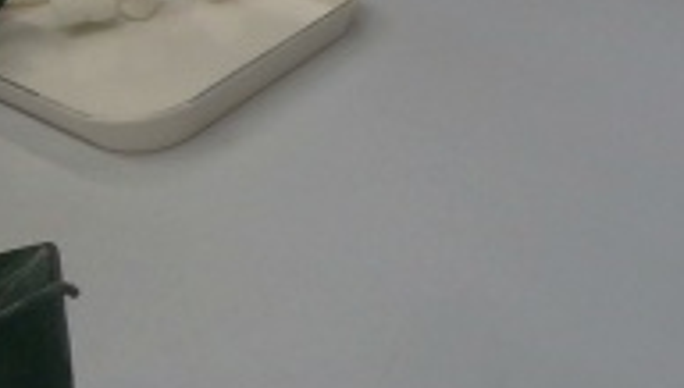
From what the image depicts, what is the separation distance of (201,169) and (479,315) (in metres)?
0.11

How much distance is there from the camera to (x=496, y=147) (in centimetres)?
27.5

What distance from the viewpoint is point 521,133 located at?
281 millimetres

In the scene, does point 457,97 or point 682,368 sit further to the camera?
point 457,97

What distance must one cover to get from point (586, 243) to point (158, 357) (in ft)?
0.43

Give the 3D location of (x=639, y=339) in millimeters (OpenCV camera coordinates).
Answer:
(80, 39, 203)

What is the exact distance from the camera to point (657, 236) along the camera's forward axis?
0.23 m

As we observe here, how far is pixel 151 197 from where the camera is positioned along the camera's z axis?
26.0 centimetres

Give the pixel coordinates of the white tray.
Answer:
(147,115)

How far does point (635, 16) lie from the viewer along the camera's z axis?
1.156 ft

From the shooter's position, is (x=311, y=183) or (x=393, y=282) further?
(x=311, y=183)

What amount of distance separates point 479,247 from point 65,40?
8.44 inches

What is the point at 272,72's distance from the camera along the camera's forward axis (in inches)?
12.04

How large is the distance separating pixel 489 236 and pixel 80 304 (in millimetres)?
122

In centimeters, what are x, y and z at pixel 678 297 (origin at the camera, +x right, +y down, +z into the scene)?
(9.6, 2.9, 21.5)

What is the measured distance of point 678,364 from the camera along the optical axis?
7.73 inches

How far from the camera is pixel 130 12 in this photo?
359mm

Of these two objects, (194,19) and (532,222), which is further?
(194,19)
